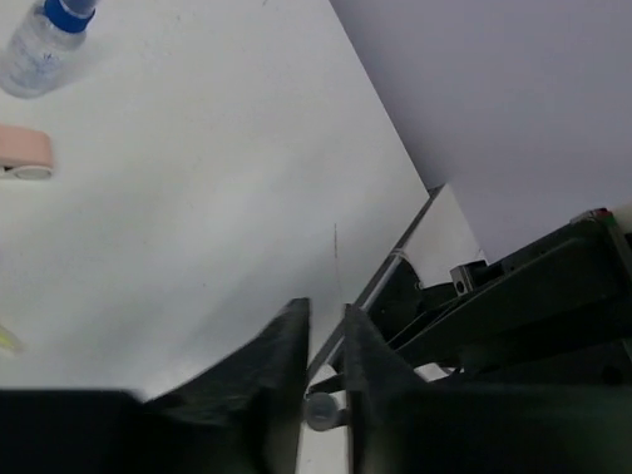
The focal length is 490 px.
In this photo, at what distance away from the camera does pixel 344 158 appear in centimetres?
61.6

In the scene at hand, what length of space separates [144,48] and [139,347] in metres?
0.258

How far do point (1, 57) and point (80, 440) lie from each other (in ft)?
1.278

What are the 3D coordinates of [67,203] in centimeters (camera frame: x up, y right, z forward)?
(2.4, -18.1, 36.8)

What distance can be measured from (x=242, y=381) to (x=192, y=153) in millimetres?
397

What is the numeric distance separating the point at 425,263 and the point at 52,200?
475 mm

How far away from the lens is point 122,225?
39.5 cm

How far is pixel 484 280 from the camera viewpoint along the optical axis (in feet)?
0.748

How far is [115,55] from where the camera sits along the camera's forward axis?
42.3 cm

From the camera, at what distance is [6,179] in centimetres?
34.3

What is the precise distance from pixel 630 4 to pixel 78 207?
594 mm

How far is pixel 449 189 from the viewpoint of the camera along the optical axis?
0.778 meters

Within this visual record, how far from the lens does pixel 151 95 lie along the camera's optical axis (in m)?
0.439

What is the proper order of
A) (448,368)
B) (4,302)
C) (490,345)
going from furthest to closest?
(4,302)
(448,368)
(490,345)

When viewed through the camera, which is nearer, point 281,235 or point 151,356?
point 151,356

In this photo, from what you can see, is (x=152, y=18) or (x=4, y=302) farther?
(x=152, y=18)

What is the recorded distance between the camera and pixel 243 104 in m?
0.513

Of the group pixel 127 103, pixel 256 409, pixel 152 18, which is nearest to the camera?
pixel 256 409

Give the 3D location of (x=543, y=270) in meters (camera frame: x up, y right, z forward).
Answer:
(-0.011, 0.077, 0.162)

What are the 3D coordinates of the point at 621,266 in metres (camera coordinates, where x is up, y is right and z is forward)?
(-0.009, 0.098, 0.151)

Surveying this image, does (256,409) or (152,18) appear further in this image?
(152,18)

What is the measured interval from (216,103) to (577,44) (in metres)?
0.431

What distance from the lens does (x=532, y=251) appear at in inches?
7.27
